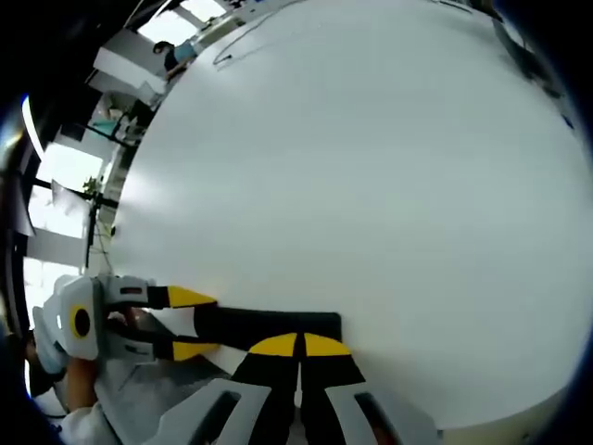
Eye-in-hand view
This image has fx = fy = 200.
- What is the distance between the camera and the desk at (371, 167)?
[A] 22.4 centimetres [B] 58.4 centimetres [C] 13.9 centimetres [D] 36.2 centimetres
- [C]
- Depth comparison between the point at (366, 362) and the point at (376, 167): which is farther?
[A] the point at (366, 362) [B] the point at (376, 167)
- [B]
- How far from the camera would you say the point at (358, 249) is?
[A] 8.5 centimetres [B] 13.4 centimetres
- [B]
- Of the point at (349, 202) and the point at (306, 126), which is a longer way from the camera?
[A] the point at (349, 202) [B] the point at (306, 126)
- [B]
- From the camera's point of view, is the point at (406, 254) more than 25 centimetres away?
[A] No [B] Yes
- [A]
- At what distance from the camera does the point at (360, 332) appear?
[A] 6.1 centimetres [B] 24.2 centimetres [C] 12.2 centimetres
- [C]
